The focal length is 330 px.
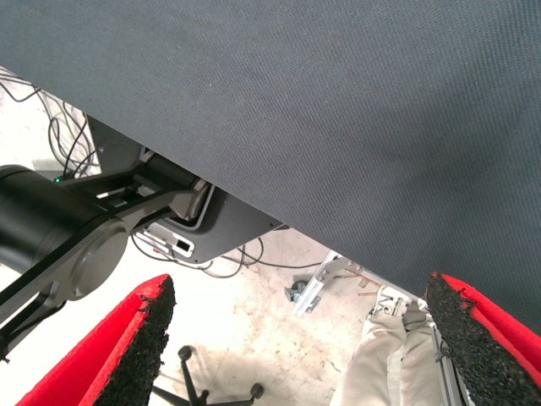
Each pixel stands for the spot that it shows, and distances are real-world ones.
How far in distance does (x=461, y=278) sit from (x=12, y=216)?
487mm

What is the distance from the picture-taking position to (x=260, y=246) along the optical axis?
4.091 ft

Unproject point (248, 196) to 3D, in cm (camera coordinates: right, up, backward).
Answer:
(-1.1, 0.5, -14.5)

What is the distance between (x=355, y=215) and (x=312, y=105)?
47 mm

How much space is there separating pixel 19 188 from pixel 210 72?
42.9 cm

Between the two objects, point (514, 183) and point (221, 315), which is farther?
point (221, 315)

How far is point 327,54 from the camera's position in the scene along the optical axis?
0.367 feet

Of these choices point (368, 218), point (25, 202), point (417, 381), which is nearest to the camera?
point (368, 218)

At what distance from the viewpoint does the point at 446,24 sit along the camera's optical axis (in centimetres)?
9.9

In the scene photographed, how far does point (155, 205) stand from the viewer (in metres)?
0.616

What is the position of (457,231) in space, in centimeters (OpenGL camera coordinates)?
(7.1, -0.9, -12.4)

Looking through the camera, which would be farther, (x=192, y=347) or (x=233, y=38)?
(x=192, y=347)

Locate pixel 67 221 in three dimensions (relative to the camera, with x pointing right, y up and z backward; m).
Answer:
(-0.264, -0.016, -0.416)

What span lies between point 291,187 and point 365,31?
63mm

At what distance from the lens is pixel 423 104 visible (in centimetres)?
11.0

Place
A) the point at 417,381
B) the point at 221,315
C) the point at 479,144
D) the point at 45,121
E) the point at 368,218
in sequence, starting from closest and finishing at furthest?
the point at 479,144
the point at 368,218
the point at 417,381
the point at 45,121
the point at 221,315

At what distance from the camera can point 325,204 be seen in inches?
5.37

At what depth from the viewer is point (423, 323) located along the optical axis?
1.130 metres

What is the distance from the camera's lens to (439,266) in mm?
133

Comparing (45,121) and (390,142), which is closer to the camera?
(390,142)

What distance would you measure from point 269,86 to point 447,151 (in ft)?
0.224

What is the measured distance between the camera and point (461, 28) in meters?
0.098

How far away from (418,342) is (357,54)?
3.932ft
